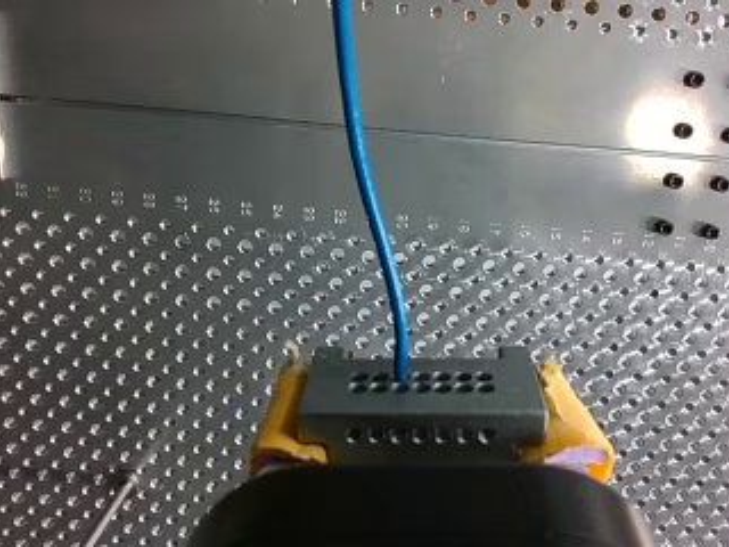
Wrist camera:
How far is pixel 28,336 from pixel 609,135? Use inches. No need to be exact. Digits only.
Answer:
16
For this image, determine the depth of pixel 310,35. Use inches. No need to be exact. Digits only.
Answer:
16
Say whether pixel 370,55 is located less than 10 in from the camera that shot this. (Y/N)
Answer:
N.
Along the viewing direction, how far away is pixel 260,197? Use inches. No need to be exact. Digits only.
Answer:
17
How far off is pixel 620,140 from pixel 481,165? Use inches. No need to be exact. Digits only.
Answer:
3
